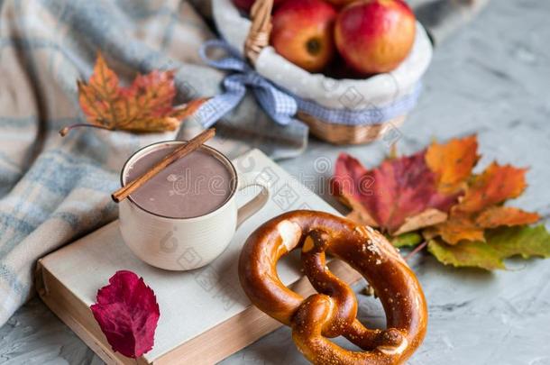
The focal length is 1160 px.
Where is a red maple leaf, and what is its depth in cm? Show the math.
Location: (392, 191)
Edge pixels: (333, 178), (452, 205)
Apparent size = √((452 − 333)² + (205 − 178)²) = 122 px
True size ≈ 10.0 cm
Distance = focal length × true size / apparent size = 1160 × 10.0 / 122 = 95.1 cm
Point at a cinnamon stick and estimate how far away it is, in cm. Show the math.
Location: (163, 164)
Edge pixels: (113, 199), (214, 129)
Apparent size = √((214 − 113)² + (199 − 129)²) = 123 px
True size ≈ 8.8 cm
Distance = focal length × true size / apparent size = 1160 × 8.8 / 123 = 83.0 cm
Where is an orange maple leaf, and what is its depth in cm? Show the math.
Location: (132, 102)
Edge pixels: (79, 96), (198, 105)
Apparent size = √((198 − 79)² + (105 − 96)²) = 119 px
True size ≈ 9.9 cm
Distance = focal length × true size / apparent size = 1160 × 9.9 / 119 = 96.5 cm
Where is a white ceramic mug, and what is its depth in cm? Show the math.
Location: (187, 231)
Edge pixels: (123, 240), (268, 196)
Apparent size = √((268 − 123)² + (240 − 196)²) = 152 px
True size ≈ 10.6 cm
Distance = focal length × true size / apparent size = 1160 × 10.6 / 152 = 80.9 cm
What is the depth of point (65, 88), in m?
0.971
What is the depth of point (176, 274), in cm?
84.2
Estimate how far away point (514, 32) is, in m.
1.215
